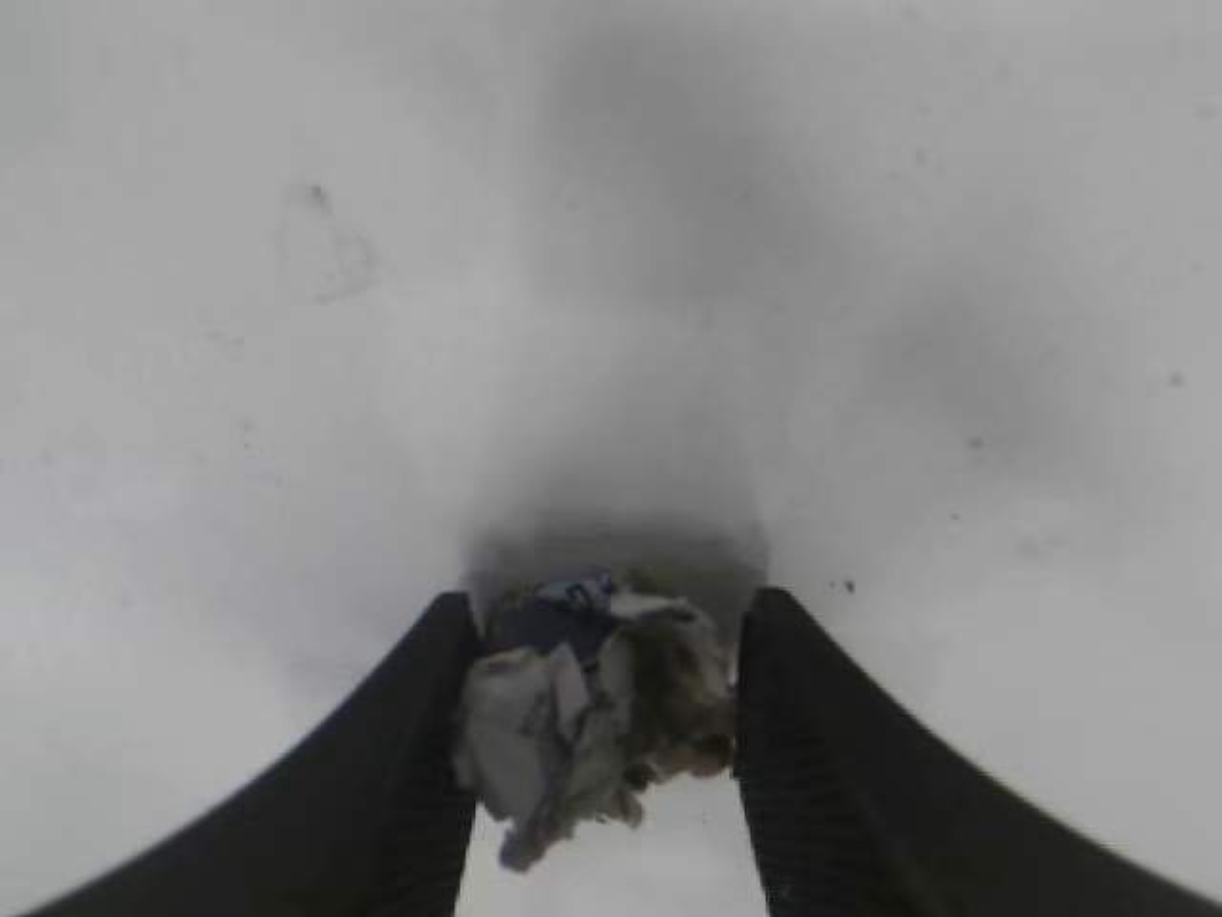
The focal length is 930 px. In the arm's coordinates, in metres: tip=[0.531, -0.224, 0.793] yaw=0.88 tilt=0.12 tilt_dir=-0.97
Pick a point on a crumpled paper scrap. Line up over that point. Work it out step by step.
Crumpled paper scrap: at (583, 717)
Spot straight below the gripper: (605, 618)
Offset right in the image ≈ -0.003 m
Offset up in the image ≈ 0.003 m
Image right, in the arm's axes = (cos(yaw), sin(yaw)) = (cos(0.88), sin(0.88)) = (0.637, 0.771)
Image up, in the arm's axes = (-sin(yaw), cos(yaw)) = (-0.771, 0.637)
Move = offset right × image right + offset up × image up = -0.003 × (0.637, 0.771) + 0.003 × (-0.771, 0.637) = (-0.004, 0.000) m
New position = tip + move = (0.531, -0.224) + (-0.004, 0.000) = (0.527, -0.224) m
Distance to move = √((-0.004)² + 0.000²) = 0.004 m
Lined up before the move (within 0.02 m)? 0.004 < 0.02, so yes
